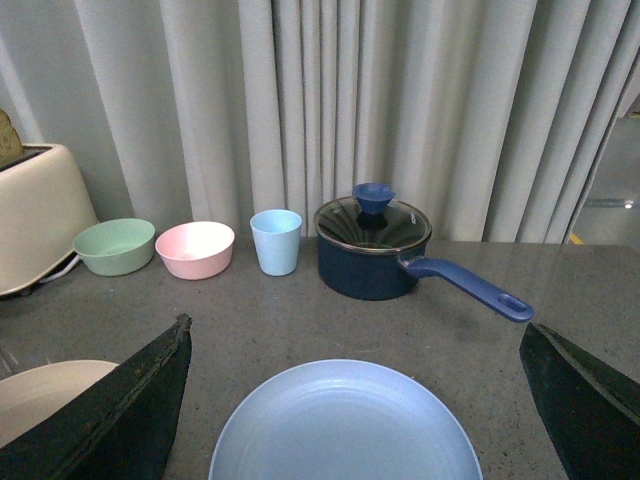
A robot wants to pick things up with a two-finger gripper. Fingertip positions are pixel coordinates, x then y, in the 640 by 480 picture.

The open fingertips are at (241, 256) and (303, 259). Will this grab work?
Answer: No

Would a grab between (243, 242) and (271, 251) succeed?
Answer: No

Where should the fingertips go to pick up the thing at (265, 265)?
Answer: [[247, 249], [305, 247]]

